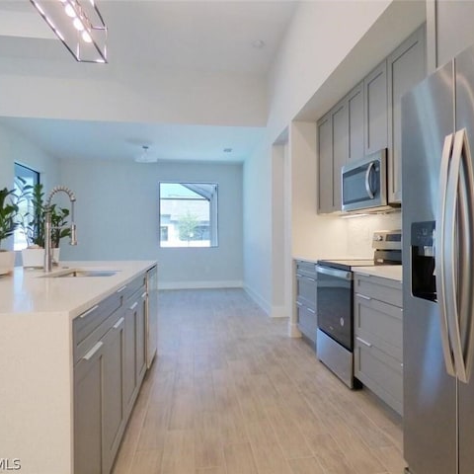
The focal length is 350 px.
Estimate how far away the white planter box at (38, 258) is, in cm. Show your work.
Opposite edges: (21, 257), (59, 257)
Actual size ≈ 27.6 cm
Size in the image = 59 − 21 = 38 px
Depth = focal length × actual size / size in the image = 350 × 27.6 / 38 = 254.2 cm
